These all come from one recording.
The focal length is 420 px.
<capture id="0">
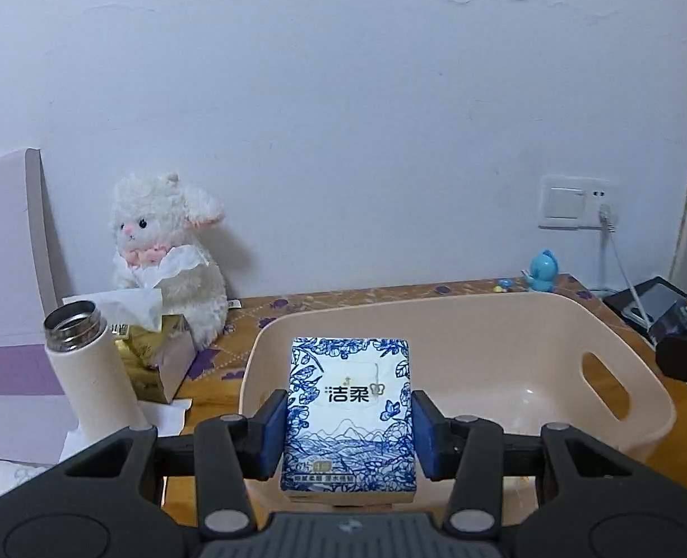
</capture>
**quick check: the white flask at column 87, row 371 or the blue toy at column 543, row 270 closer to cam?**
The white flask

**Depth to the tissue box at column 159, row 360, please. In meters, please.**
Roughly 0.412m

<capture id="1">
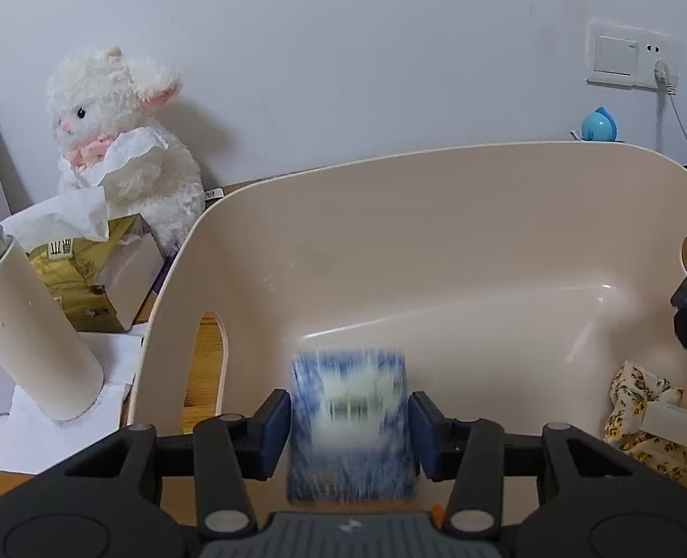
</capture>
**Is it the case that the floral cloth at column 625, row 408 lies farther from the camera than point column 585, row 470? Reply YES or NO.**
YES

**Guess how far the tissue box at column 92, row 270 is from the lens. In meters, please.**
Roughly 0.304m

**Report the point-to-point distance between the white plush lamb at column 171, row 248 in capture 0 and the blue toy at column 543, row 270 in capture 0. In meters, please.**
Roughly 0.532m

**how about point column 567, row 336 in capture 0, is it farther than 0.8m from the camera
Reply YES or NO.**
NO

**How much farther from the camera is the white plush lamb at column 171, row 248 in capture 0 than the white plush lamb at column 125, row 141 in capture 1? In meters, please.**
0.143m

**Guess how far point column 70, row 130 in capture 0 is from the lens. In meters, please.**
Roughly 0.496m

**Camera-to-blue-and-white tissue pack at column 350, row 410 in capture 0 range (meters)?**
Roughly 0.139m

